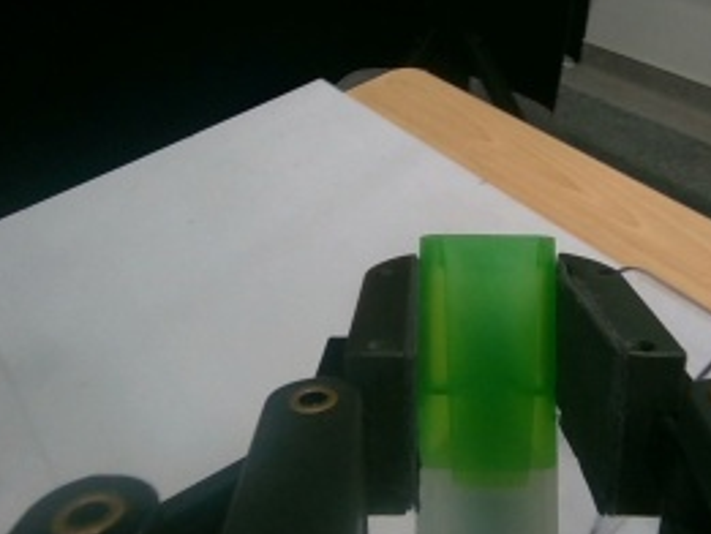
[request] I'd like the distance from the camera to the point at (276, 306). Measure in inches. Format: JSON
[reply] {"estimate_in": 13.6}
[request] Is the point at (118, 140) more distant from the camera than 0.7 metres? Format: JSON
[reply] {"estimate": true}
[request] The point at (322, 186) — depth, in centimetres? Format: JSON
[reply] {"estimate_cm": 41.9}
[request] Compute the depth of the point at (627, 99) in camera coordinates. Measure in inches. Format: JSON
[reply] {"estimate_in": 63.8}
